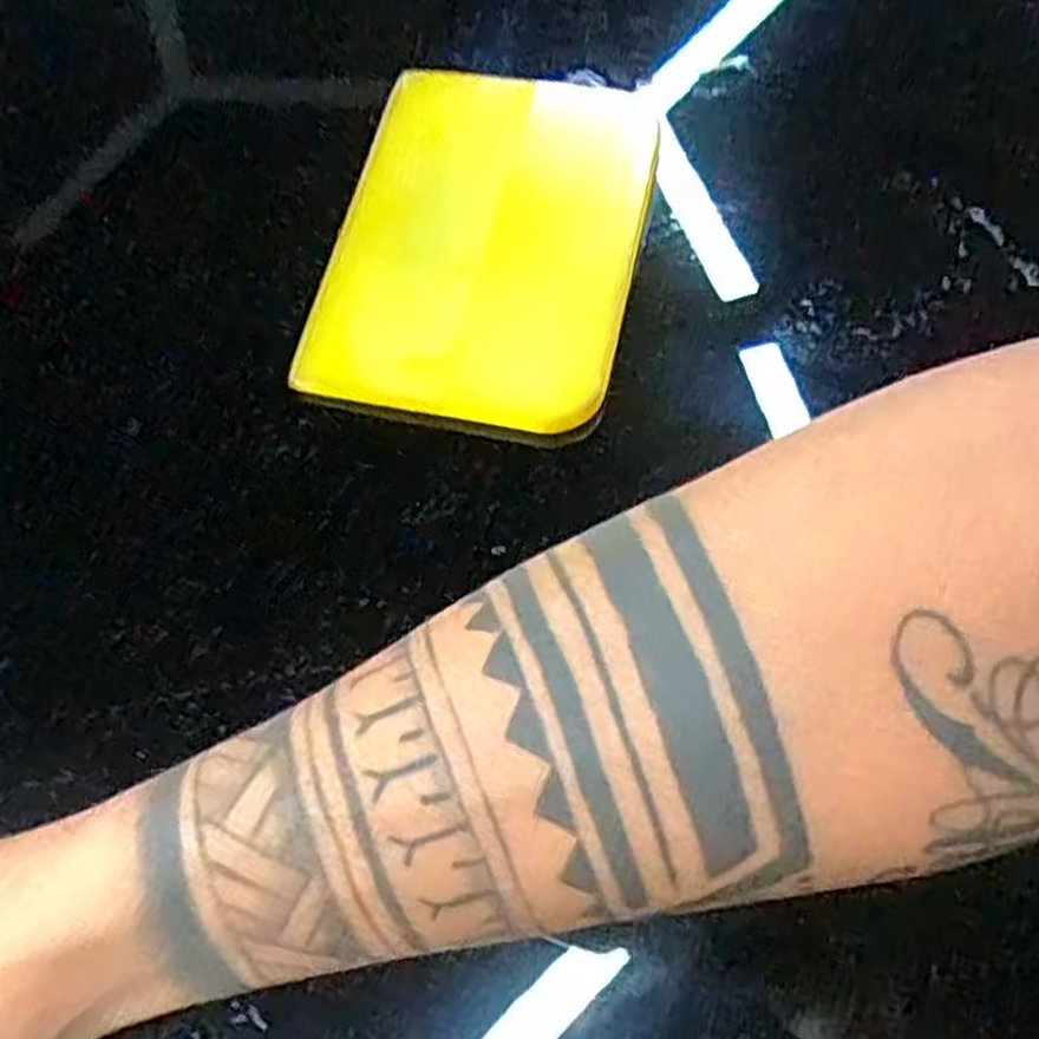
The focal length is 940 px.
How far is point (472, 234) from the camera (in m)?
0.232
